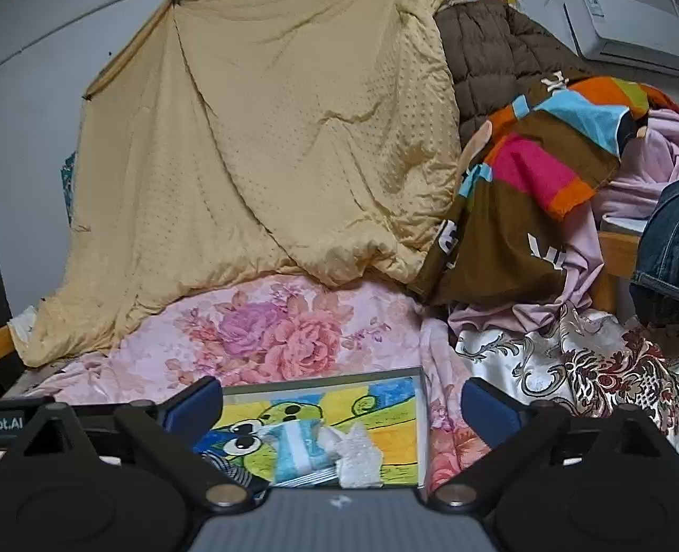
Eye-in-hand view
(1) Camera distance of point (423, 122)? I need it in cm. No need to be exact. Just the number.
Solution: 72
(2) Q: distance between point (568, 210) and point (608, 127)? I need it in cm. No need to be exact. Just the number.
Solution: 14
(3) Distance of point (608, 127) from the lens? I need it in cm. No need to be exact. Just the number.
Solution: 41
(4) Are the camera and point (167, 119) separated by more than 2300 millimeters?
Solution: No
